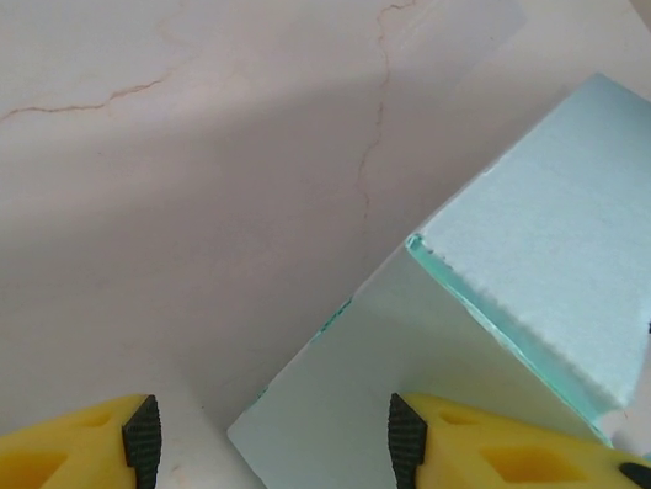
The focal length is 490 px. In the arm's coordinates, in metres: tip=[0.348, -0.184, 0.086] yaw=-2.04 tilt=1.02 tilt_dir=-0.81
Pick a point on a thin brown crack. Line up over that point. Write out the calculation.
Thin brown crack: pixel (384, 11)
Spot straight below the gripper: (170, 446)
Gap right in the picture ~ 0.113 m
Gap up in the picture ~ 0.257 m
Picture right, in the arm's axes = (cos(yaw), sin(yaw)) = (cos(-2.04), sin(-2.04)) = (-0.452, -0.892)
Picture up, in the arm's axes = (-sin(yaw), cos(yaw)) = (0.892, -0.452)
Move = gap right * picture right + gap up * picture up = 0.113 * (-0.452, -0.892) + 0.257 * (0.892, -0.452) = (0.178, -0.217) m
Target = tip + move = (0.348, -0.184) + (0.178, -0.217) = (0.526, -0.401) m
Distance to move = sqrt(0.178**2 + (-0.217)**2) = 0.281 m
Lined up before the move (within 0.02 m)? 0.281 >= 0.02, so no
